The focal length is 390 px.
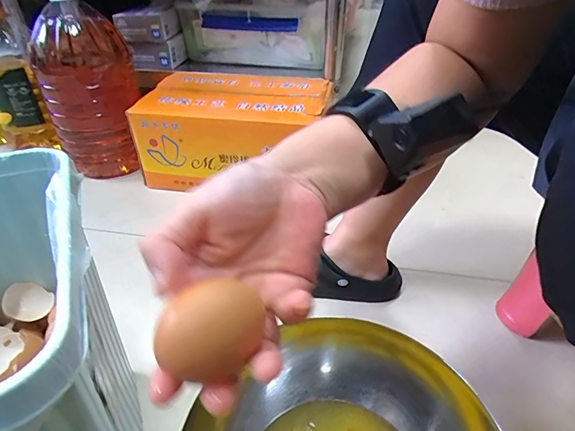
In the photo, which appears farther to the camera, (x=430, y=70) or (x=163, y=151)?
(x=163, y=151)

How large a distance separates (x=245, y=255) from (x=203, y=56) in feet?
3.374

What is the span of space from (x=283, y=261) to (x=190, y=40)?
1.019 meters

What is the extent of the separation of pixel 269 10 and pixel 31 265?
2.903 ft

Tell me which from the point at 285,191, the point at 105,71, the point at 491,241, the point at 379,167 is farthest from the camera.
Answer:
the point at 105,71

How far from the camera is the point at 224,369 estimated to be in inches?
6.66

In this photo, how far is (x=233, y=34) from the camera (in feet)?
3.359

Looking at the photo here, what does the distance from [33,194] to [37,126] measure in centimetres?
81.2

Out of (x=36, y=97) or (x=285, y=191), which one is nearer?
(x=285, y=191)

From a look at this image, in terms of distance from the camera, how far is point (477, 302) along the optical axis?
0.626 metres

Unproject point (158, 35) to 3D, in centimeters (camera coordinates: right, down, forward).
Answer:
(-32.5, -45.5, 97.7)

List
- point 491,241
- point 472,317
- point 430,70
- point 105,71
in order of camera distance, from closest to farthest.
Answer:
point 430,70, point 472,317, point 491,241, point 105,71

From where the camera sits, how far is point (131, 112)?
0.796m

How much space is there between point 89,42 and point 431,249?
913 millimetres

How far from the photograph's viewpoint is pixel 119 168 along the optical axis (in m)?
0.959

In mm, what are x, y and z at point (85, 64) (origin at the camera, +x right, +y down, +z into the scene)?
(-423, -316, 813)

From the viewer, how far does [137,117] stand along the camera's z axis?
0.801 m

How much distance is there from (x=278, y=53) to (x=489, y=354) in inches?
33.28

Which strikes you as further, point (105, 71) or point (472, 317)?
point (105, 71)

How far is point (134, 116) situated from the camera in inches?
31.39

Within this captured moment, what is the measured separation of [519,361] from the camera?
0.541m

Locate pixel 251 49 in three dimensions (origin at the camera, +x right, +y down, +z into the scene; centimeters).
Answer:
(-9.8, -45.5, 106.2)

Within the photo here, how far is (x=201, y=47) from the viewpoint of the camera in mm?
1090
